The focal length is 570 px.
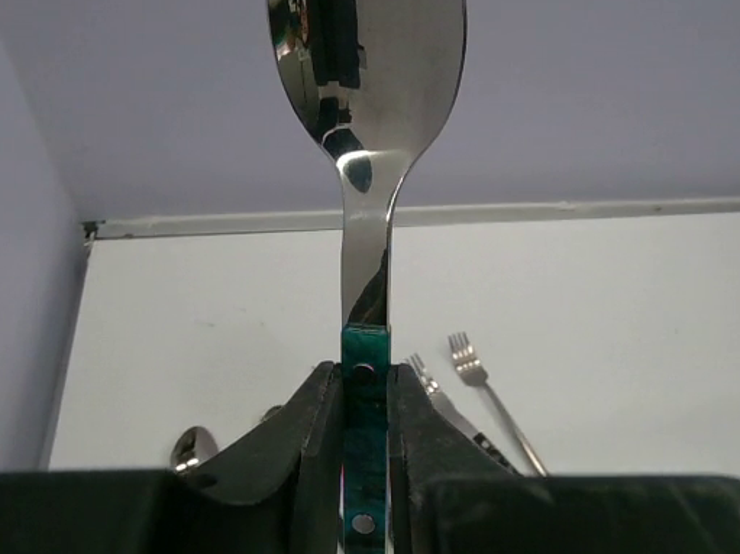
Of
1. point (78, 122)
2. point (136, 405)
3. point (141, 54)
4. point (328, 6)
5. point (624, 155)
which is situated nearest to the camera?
point (328, 6)

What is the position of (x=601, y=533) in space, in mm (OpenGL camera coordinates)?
(13, -14, -30)

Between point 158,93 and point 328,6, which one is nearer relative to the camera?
point 328,6

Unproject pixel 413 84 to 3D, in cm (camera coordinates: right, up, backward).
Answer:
(0.9, 4.0, -12.1)

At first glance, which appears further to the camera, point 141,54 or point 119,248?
point 119,248

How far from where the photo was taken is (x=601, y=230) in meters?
0.736

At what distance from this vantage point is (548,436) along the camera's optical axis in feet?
1.723

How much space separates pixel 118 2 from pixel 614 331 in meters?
0.590

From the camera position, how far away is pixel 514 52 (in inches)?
23.92

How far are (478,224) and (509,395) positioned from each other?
250 mm

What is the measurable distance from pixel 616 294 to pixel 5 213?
0.632 m

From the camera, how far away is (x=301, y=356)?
565mm

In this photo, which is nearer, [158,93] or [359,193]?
[359,193]

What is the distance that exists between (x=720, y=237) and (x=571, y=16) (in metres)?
0.378

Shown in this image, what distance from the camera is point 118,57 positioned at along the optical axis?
0.552m

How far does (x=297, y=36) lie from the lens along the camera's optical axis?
0.122 metres

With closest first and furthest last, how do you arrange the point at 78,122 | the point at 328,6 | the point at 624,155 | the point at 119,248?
the point at 328,6 → the point at 78,122 → the point at 119,248 → the point at 624,155

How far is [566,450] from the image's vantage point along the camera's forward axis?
20.31 inches

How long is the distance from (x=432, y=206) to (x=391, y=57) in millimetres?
639

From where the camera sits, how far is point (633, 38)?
614 millimetres

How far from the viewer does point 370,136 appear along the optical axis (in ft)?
0.420

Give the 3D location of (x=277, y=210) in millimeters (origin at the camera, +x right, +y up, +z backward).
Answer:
(-116, 83, -720)

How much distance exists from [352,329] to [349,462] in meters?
0.033
